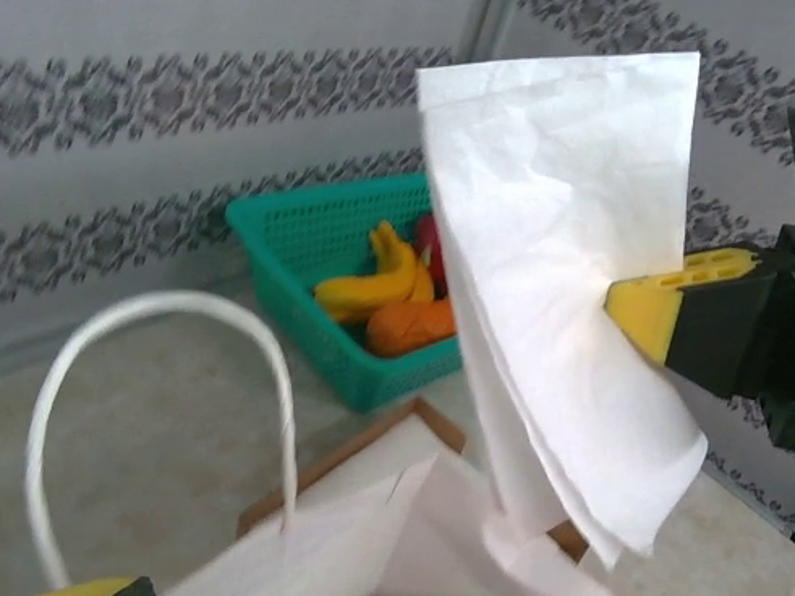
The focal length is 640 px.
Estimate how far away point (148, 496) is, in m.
0.505
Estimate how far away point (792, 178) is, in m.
0.645
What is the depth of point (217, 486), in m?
0.531
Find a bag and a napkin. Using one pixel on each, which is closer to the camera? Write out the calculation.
Bag: pixel (408, 578), depth ≈ 34.4 cm
Napkin: pixel (556, 157), depth ≈ 24.6 cm
Comparison: 24.6 < 34.4
Closer to the camera: napkin
